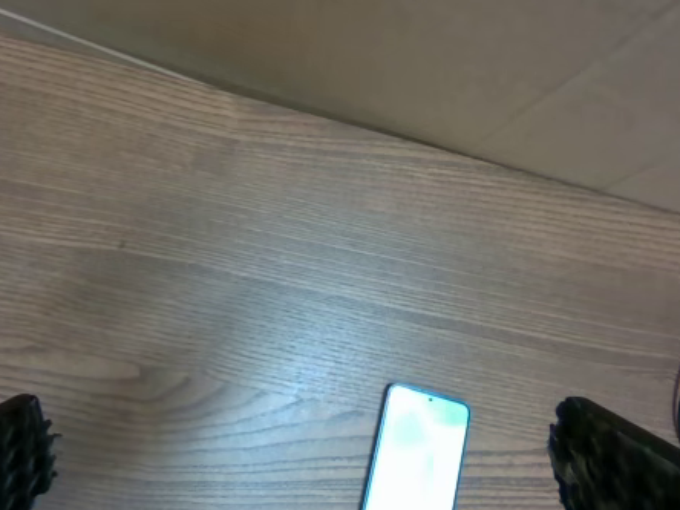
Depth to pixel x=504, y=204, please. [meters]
0.504 m
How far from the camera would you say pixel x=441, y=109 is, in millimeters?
430 mm
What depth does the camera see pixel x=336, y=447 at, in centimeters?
40.9 cm
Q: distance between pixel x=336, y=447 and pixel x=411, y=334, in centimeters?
11.6 cm
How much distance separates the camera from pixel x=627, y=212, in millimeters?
543 mm
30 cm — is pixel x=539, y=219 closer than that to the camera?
nope
